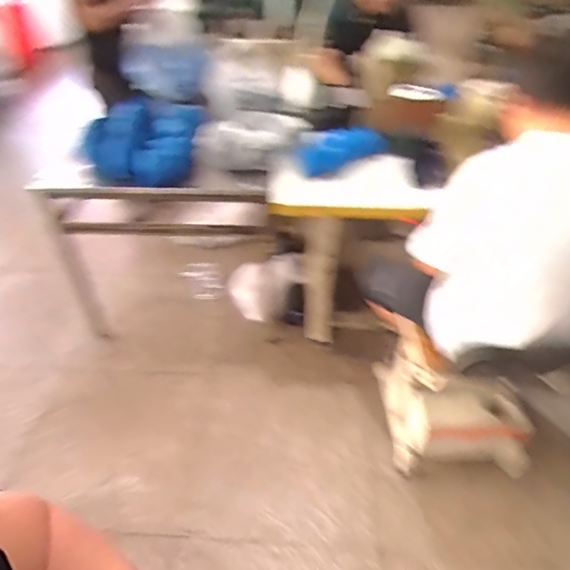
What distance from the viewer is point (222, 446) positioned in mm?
1644

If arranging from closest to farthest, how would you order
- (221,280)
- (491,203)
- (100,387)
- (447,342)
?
(491,203) → (447,342) → (100,387) → (221,280)

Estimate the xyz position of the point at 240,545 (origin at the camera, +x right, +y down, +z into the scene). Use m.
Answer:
(-0.137, 0.794, 1.371)

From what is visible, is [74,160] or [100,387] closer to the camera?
[74,160]

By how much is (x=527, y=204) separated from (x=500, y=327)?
11.88 inches

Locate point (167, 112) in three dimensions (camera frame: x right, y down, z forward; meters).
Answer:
(-0.394, -0.576, 1.503)

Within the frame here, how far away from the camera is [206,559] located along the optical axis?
135.7cm

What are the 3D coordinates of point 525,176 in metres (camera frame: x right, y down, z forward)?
(0.545, -0.246, 1.021)

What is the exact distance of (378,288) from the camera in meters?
1.441

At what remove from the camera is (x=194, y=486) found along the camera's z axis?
1.559m

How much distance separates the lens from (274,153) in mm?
1578

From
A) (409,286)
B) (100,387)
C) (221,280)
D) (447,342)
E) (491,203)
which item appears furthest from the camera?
(221,280)

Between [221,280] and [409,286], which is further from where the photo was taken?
[221,280]

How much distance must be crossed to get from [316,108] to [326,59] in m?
0.186

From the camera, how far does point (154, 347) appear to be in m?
1.972

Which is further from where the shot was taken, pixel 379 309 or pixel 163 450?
pixel 163 450

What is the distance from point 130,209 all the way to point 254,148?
932 mm

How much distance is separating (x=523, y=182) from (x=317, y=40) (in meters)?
1.037

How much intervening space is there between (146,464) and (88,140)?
1170 millimetres

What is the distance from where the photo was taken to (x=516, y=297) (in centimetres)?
108.1

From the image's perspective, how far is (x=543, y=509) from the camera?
1379mm

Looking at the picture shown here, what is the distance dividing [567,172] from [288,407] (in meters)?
1.214

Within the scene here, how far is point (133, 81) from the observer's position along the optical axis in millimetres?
2284
